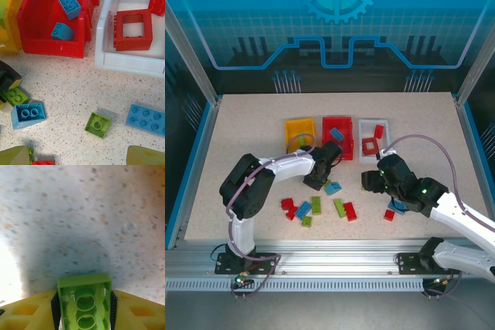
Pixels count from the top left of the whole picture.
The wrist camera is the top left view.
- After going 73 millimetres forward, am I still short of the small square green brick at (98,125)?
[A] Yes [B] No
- [A]
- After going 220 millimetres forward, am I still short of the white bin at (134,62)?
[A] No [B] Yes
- [A]
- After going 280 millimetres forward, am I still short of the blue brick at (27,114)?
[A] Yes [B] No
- [B]
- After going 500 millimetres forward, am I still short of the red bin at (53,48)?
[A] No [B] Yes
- [A]
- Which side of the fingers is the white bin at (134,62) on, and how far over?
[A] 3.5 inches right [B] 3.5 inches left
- [A]
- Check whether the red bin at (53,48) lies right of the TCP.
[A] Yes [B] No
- [B]
